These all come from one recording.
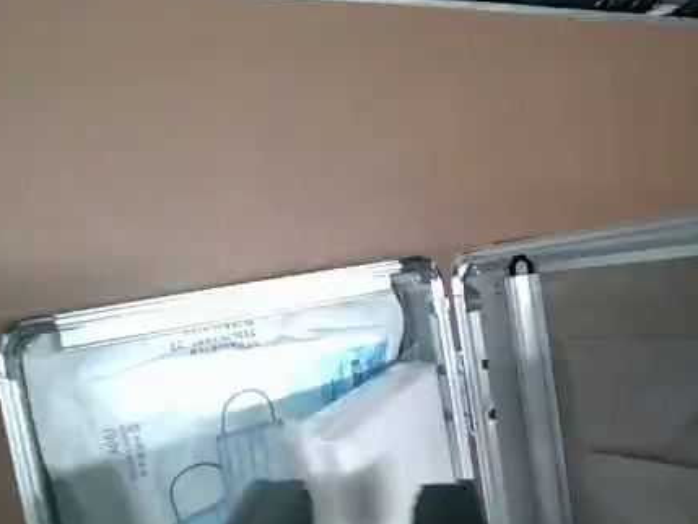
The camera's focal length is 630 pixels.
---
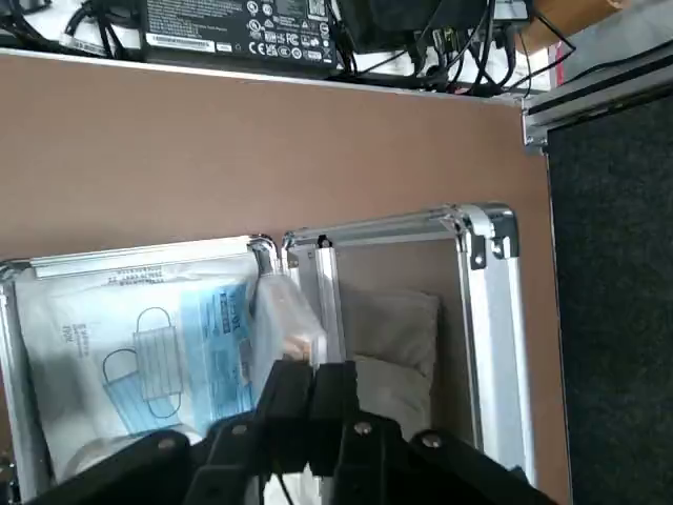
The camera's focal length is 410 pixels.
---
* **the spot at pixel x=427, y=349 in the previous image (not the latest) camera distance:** 26.7 centimetres.
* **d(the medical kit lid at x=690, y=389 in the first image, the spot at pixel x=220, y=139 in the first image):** 26.2 centimetres.
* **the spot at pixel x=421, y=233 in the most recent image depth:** 19.9 centimetres.
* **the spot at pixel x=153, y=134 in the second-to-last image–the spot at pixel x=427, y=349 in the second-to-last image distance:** 18.3 centimetres.
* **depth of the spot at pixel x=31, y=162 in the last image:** 31.8 centimetres.
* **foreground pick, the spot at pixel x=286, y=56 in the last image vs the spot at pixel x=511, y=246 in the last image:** The spot at pixel x=511, y=246 in the last image.
